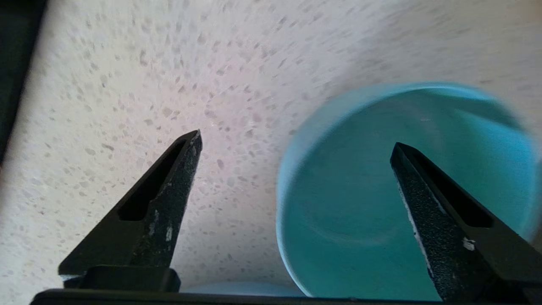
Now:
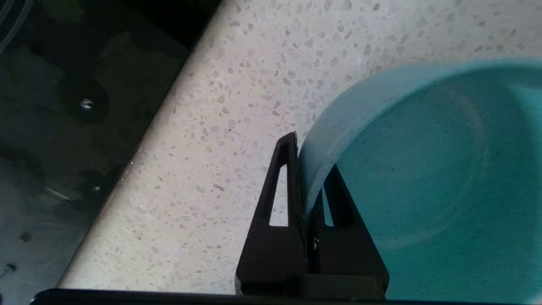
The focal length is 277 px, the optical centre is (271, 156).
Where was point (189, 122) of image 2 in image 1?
[62, 82]
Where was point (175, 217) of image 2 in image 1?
[73, 185]
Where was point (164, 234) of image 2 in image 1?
[65, 204]
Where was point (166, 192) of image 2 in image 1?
[56, 158]
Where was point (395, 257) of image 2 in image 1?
[304, 197]
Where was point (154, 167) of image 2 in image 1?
[39, 134]
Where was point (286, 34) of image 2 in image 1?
out of view
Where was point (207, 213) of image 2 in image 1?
[103, 176]
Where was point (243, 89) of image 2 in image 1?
[106, 42]
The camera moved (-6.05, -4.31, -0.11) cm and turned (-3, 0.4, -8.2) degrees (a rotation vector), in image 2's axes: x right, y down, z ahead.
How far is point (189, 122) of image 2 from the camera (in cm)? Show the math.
In image 1: (62, 82)
Lens distortion: small
Without the rotation = (62, 82) rotated by (3, -0.4, 8.2) degrees = (69, 36)
Parallax in x = 69 − 189 = -120 px
Pixels from centre = 69 − 271 = -202 px
Depth = (focal length × move right − pixels from centre × move ahead) / parallax = (277 × (-6.05) − (-202) × (-0.11)) / (-120) = (-1675.85 − 22.22) / (-120) = -1698.07 / (-120) = 14.2 cm
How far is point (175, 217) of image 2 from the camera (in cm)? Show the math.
In image 1: (73, 185)
Lens distortion: small
Without the rotation = (73, 185) rotated by (3, -0.4, 8.2) degrees = (69, 142)
Parallax in x = 69 − 175 = -106 px
Pixels from centre = 69 − 271 = -202 px
Depth = (focal length × move right − pixels from centre × move ahead) / parallax = (277 × (-6.05) − (-202) × (-0.11)) / (-106) = (-1675.85 − 22.22) / (-106) = -1698.07 / (-106) = 16.0 cm
